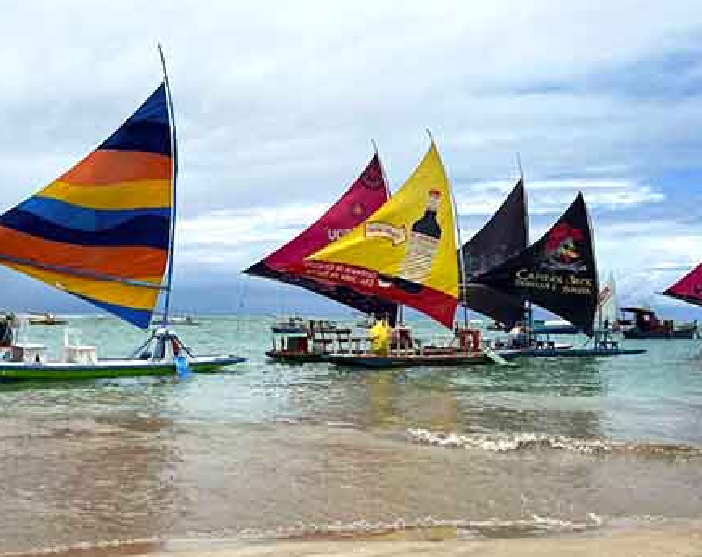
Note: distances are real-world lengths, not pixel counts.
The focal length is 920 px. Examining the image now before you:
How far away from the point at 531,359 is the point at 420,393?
22.0 meters

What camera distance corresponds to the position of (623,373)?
1485 inches

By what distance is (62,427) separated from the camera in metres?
17.5

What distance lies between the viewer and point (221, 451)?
14403 millimetres

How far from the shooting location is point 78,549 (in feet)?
27.3

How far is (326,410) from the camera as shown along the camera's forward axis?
69.9 feet

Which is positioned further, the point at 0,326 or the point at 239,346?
the point at 239,346

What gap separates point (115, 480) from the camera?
11787mm

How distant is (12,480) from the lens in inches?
463

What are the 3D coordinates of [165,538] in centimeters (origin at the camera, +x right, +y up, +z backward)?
(-172, -243, -875)

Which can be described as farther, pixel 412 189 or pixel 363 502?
pixel 412 189

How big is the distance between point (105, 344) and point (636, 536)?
65.5m

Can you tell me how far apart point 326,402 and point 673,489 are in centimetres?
1318

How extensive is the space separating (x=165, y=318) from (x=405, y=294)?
465 inches

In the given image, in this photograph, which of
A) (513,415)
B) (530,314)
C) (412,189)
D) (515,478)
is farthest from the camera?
(530,314)

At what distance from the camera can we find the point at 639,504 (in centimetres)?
1027

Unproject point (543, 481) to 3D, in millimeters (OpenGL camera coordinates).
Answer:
(2446, -2592, -11547)

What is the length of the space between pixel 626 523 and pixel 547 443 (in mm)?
5728

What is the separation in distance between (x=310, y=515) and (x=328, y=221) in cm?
3260

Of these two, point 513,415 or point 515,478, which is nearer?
point 515,478

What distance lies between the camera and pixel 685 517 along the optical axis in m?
9.62

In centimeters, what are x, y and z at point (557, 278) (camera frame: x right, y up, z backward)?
(1046, 0, -4595)

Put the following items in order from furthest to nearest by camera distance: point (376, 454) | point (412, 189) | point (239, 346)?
point (239, 346) → point (412, 189) → point (376, 454)
